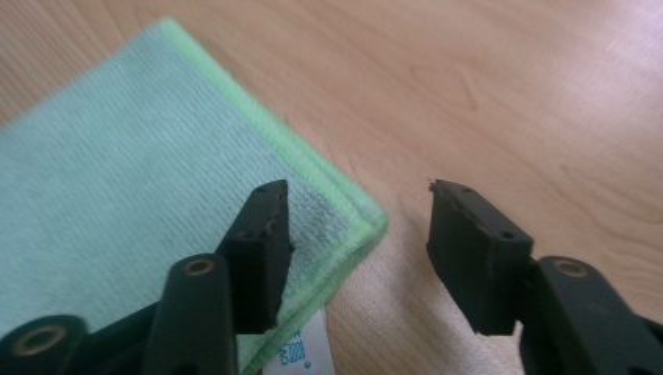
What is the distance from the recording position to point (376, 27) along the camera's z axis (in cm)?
15.0

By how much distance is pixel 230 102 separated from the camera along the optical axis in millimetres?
131

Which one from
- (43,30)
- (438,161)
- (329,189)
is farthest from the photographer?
(43,30)

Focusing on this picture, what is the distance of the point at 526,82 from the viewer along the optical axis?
13.9 centimetres

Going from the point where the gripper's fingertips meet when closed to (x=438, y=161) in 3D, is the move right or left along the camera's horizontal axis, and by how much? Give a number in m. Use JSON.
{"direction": "right", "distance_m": 0.031}

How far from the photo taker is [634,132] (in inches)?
5.14

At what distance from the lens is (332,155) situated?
126 millimetres

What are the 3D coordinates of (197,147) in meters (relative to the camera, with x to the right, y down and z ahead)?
(-0.049, -0.015, 0.125)

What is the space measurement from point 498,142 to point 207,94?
113 mm

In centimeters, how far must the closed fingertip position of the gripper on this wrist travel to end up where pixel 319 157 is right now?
2.5

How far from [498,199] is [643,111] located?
0.07 meters

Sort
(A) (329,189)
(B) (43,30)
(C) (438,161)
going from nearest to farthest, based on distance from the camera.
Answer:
(A) (329,189)
(C) (438,161)
(B) (43,30)

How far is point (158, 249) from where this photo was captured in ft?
0.37

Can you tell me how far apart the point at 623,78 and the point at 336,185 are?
131 millimetres

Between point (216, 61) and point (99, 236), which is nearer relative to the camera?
point (99, 236)

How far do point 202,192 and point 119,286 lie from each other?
39mm

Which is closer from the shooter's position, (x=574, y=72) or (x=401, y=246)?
(x=401, y=246)

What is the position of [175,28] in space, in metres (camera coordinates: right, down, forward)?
(-0.066, -0.067, 0.144)

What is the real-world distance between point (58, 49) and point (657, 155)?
24.4 cm

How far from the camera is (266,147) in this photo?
12.3cm

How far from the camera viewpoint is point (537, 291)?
0.212 feet

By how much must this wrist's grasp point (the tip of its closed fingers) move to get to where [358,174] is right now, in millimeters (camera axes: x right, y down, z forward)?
(1, -11, 11)

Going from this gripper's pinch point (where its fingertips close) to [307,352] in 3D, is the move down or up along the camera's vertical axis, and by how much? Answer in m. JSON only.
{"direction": "down", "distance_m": 0.043}

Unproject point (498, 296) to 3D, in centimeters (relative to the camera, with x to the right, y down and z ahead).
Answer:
(3.5, 2.3, 7.0)

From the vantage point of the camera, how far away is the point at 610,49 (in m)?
0.15

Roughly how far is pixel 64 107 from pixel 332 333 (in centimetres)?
13.4
